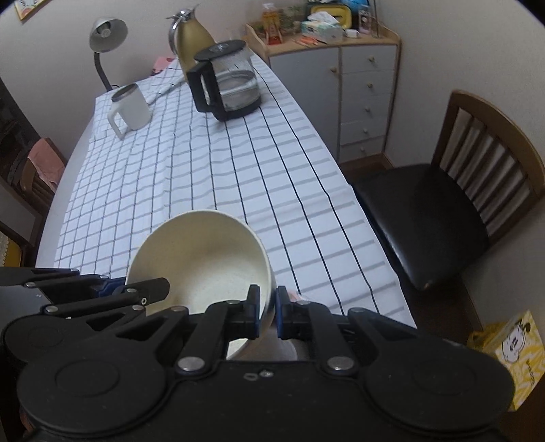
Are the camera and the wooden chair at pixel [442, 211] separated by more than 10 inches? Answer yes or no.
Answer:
Yes
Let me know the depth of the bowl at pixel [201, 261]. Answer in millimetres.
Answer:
193 millimetres
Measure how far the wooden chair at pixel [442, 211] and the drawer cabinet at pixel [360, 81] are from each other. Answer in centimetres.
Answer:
64.1 centimetres
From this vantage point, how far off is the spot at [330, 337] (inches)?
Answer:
2.8 inches
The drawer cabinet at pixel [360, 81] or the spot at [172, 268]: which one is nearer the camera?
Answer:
The spot at [172, 268]
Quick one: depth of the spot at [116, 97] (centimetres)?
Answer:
55.2 centimetres
